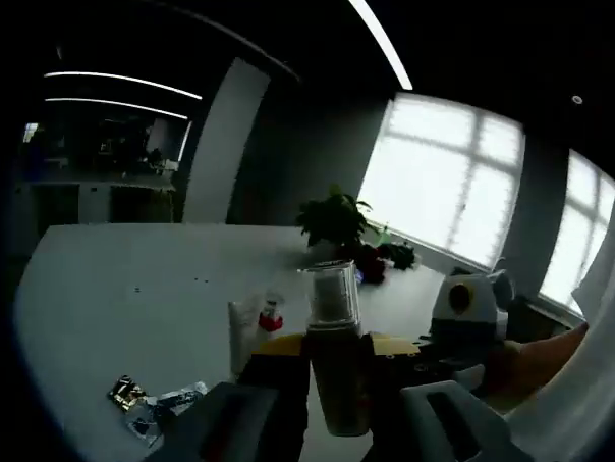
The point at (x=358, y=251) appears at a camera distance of 1.0 metres.
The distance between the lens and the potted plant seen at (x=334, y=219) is 1.0 metres.
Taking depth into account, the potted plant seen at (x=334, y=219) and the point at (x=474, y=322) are 0.9 metres apart.
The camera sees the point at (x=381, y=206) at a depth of 2.3 metres.
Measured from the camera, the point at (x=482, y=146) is 1.6 metres away.
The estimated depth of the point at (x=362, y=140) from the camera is 2.4 metres.
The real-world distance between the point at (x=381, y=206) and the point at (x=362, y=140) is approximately 0.8 metres.
